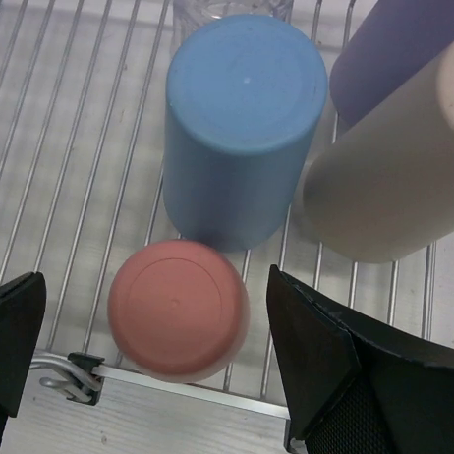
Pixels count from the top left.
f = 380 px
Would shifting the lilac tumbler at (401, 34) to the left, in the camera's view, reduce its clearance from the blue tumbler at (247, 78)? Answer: Yes
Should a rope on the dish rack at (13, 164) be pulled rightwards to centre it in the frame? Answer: Yes
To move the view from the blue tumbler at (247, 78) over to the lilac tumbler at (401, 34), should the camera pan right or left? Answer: Right
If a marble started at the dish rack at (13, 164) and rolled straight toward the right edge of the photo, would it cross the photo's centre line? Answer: Yes
